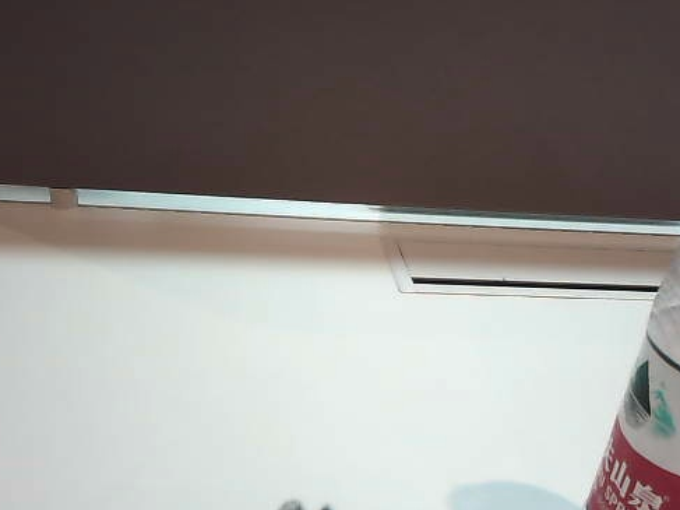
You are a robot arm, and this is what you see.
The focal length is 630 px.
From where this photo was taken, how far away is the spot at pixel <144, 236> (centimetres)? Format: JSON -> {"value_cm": 57.9}
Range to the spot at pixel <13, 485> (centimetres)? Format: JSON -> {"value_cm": 30.8}
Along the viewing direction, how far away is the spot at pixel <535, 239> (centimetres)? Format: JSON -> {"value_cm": 64.9}
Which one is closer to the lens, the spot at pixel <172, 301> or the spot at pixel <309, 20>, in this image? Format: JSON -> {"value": "spot at pixel <172, 301>"}
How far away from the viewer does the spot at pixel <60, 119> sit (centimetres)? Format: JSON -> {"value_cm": 58.4}
